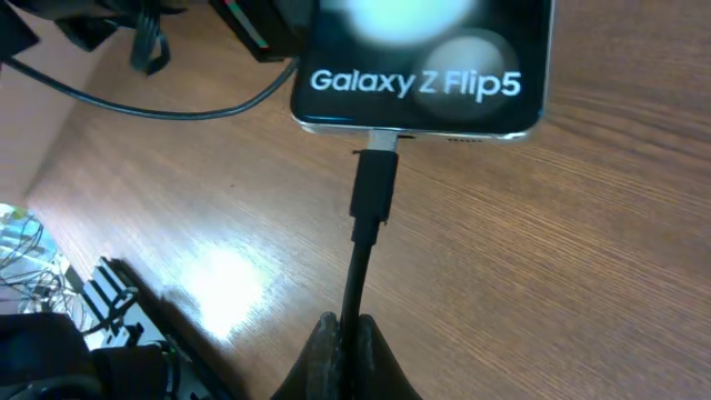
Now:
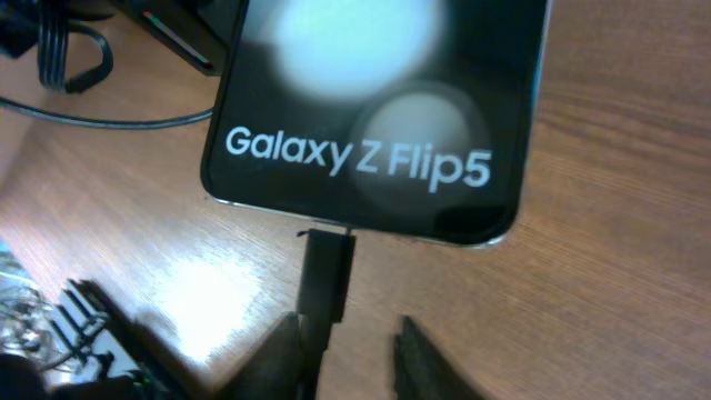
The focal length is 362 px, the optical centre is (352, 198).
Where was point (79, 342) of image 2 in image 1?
[110, 314]
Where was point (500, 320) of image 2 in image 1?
[506, 305]
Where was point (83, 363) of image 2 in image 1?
[115, 333]
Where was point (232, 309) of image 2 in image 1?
[254, 289]
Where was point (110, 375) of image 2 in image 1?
[140, 343]
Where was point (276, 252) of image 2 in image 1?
[297, 238]
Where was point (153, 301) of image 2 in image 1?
[180, 280]
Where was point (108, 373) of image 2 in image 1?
[138, 342]
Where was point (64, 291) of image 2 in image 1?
[97, 268]
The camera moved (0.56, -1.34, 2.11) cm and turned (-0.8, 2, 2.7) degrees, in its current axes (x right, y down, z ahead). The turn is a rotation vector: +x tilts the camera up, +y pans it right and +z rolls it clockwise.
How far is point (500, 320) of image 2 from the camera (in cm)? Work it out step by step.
Same point in image 1: (506, 305)
Lens distortion: small
Corrected for the turn = (506, 305) rotated by (0.8, -2, -2.7) degrees = (495, 291)
Parallax in y = 291 - 320 = -29 px
Pixels from centre = 291 - 198 = 93 px
Depth = (focal length · move down - pixels from centre · move ahead) / parallax = (362 · (-1.34) - 93 · 2.11) / (-29) = (-485.08 - 196.23) / (-29) = -681.31 / (-29) = 23.5 cm
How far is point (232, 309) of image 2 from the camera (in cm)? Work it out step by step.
Same point in image 1: (254, 289)
Lens distortion: small
Corrected for the turn = (254, 289) rotated by (0.8, -2, -2.7) degrees = (245, 289)
Parallax in y = 289 - 309 = -20 px
Pixels from centre = 289 - 198 = 91 px
Depth = (focal length · move down - pixels from centre · move ahead) / parallax = (362 · (-1.34) - 91 · 2.11) / (-20) = (-485.08 - 192.01) / (-20) = -677.09 / (-20) = 33.9 cm
